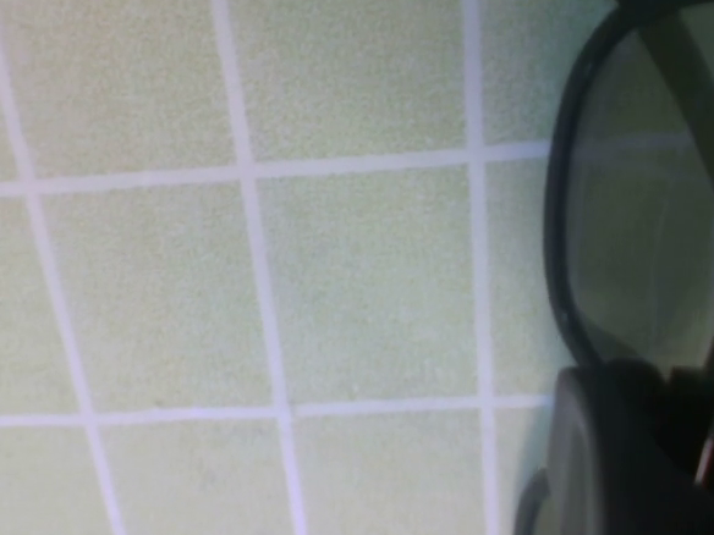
[request] What's the distance to the surface at (99, 429) from the camera position?
[a] 11 inches [b] 6 inches [c] 19 inches
[reply] b
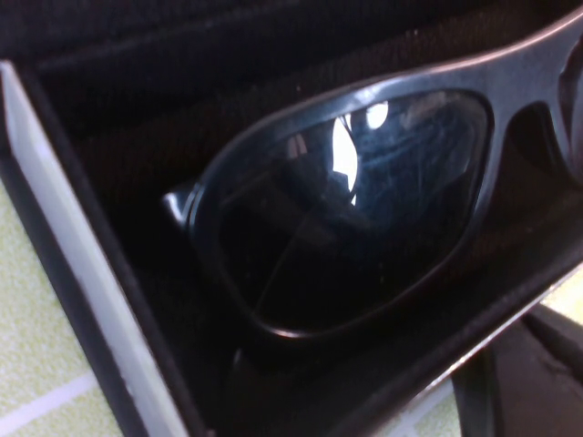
[request] What's the distance to the surface at (547, 421) from the camera position? No need to be exact.
[reply] 3 inches.
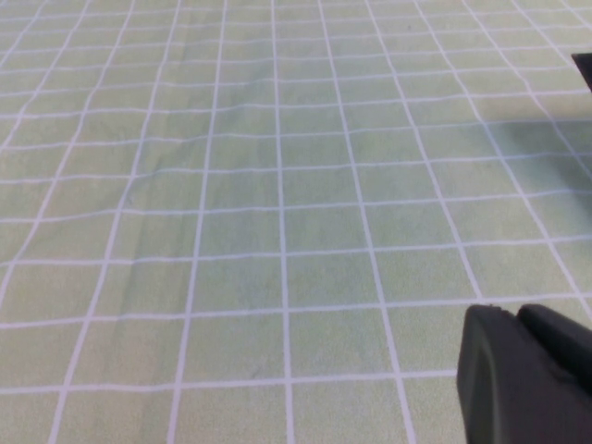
[request] What's the distance to the surface at (501, 82) from the camera position?
[a] 31 inches [b] 94 inches [c] 17 inches [d] 54 inches
[reply] c
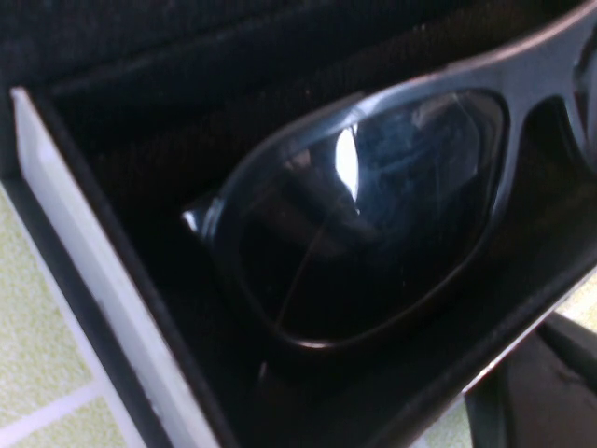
[request] What's the distance to the surface at (64, 381) from the camera position?
[a] 6 inches [b] 4 inches
[reply] b
